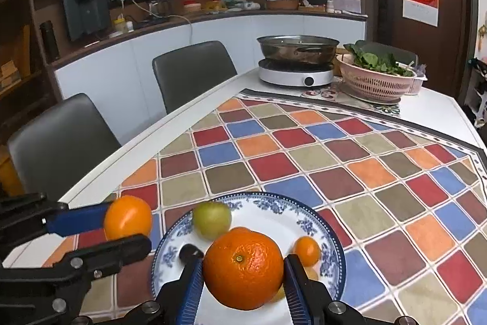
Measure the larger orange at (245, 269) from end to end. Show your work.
True span ≈ 3.7 cm
Edges: (203, 269), (283, 269)
Span in pixels = 283 − 203 = 80 px
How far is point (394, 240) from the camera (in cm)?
27.0
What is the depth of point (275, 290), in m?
0.108
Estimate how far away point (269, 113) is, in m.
0.562
